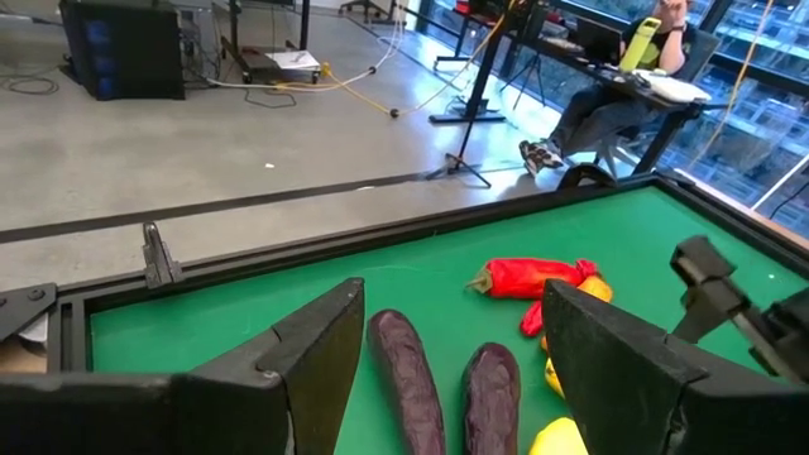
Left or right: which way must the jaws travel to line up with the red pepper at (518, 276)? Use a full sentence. The red pepper at (518, 276) is positioned to the gripper's right.
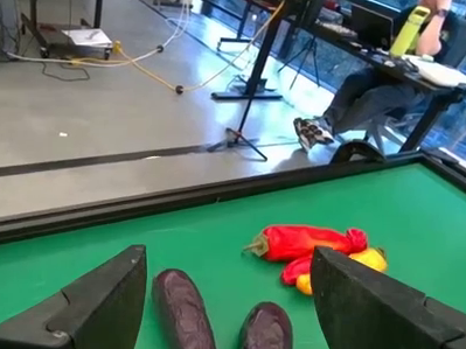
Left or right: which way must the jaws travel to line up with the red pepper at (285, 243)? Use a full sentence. The red pepper at (285, 243) is positioned to the gripper's right.
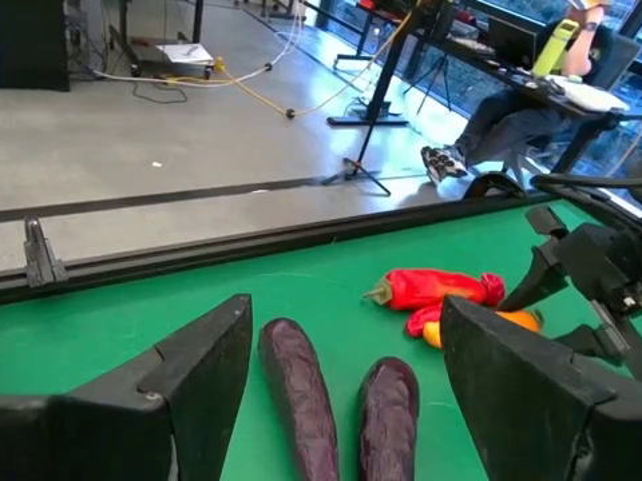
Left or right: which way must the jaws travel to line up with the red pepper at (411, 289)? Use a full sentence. The red pepper at (411, 289) is positioned to the gripper's right.
